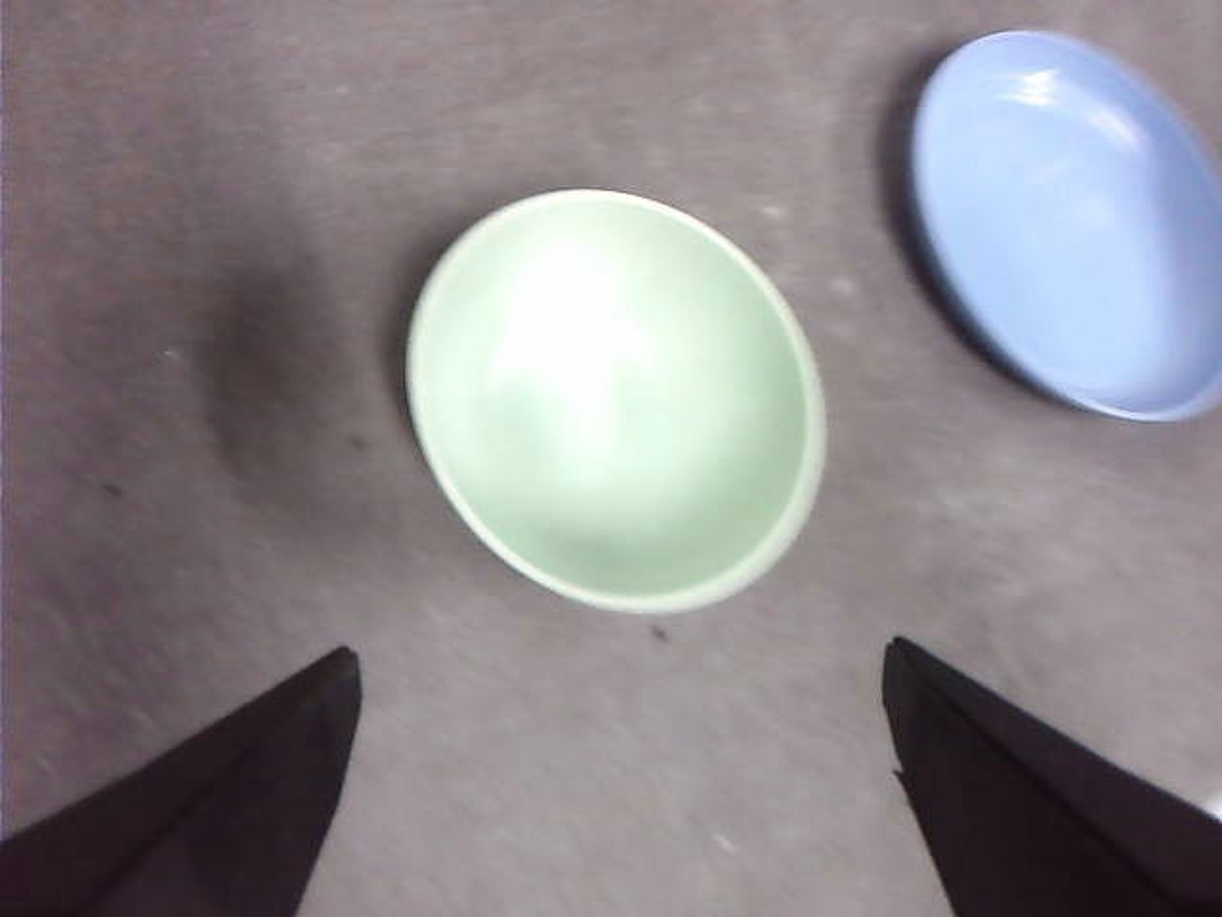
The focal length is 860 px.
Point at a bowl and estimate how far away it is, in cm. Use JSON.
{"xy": [617, 398], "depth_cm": 32.5}
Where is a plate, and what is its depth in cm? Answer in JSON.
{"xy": [1079, 220], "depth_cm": 43.9}
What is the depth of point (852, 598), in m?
0.347
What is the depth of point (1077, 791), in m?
0.081
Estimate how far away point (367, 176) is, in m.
0.322
